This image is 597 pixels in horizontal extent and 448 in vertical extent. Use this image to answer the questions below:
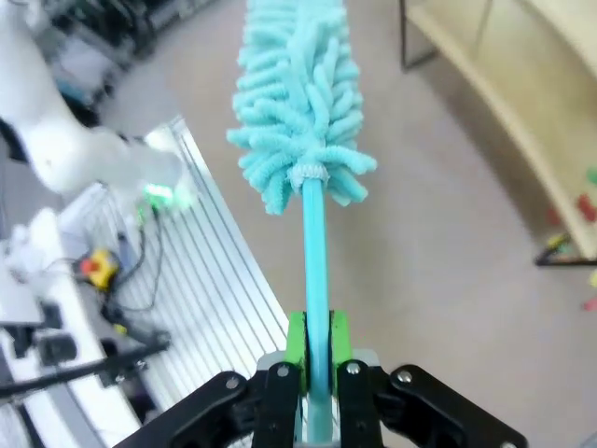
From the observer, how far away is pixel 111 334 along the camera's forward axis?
796 mm

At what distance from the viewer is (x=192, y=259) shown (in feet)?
2.534

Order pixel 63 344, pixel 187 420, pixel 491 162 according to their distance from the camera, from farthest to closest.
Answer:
pixel 63 344
pixel 491 162
pixel 187 420

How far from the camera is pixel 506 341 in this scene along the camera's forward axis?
0.417m

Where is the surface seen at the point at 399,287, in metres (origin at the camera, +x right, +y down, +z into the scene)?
(0.166, 0.080, 0.489)

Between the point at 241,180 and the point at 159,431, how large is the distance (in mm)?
546

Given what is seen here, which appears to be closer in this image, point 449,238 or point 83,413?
point 449,238

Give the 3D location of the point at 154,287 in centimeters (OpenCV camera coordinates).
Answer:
(-33.9, 13.4, 80.7)

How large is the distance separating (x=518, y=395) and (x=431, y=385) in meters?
0.482

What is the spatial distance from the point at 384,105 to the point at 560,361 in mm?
502

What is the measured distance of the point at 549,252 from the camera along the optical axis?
40.0 centimetres

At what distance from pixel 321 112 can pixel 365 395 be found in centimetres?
12.1

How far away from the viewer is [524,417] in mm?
389

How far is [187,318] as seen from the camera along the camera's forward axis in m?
0.779

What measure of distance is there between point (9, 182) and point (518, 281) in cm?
316.7

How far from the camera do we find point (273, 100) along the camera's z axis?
0.515 ft

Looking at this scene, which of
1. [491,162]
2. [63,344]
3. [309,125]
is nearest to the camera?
[309,125]

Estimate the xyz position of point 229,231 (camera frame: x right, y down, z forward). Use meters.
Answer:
(-0.132, -0.004, 0.751)

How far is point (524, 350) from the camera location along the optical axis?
404mm

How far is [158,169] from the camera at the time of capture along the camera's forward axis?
0.725 metres

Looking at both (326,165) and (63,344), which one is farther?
(63,344)

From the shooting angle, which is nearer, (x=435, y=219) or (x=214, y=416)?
(x=214, y=416)

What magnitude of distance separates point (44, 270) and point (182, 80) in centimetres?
69.8
